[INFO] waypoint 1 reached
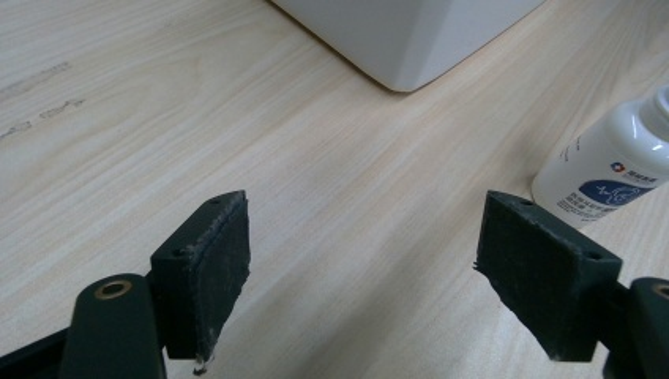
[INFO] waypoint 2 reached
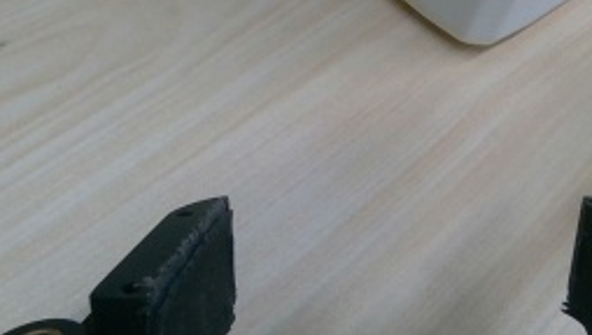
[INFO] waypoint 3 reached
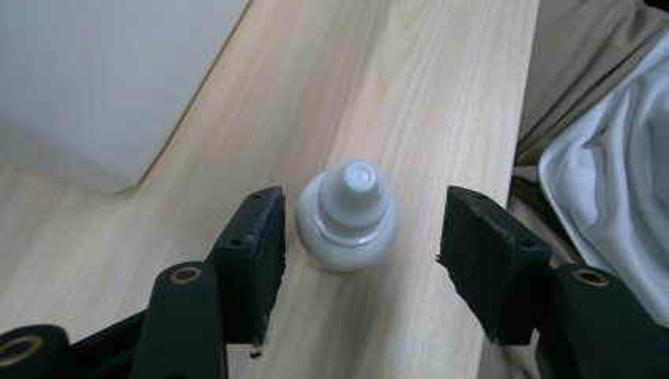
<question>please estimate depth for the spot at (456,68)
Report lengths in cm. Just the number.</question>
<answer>17.4</answer>
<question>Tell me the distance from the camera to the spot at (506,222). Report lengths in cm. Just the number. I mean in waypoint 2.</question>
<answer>14.4</answer>
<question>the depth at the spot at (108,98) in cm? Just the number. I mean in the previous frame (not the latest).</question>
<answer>16.5</answer>
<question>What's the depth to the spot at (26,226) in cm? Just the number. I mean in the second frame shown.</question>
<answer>14.2</answer>
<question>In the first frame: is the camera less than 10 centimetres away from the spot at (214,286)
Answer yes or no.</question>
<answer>yes</answer>
